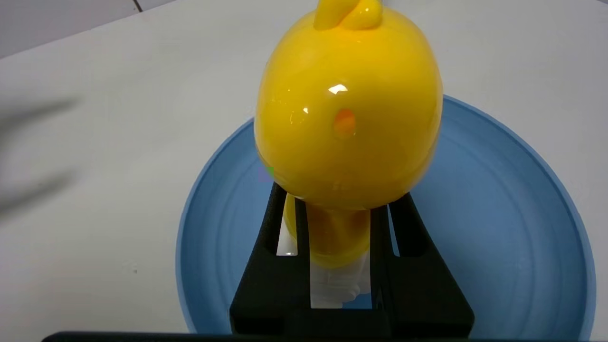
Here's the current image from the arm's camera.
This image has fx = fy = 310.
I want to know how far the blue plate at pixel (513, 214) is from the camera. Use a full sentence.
Along the camera's viewing axis, the blue plate at pixel (513, 214) is 170 millimeters out.

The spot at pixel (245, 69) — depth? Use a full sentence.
In camera coordinates, the spot at pixel (245, 69) has a depth of 292 millimeters.

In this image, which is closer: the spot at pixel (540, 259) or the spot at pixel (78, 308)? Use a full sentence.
Comparing the spot at pixel (540, 259) with the spot at pixel (78, 308), the nearer to the camera is the spot at pixel (540, 259).

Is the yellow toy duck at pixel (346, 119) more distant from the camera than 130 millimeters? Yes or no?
No.

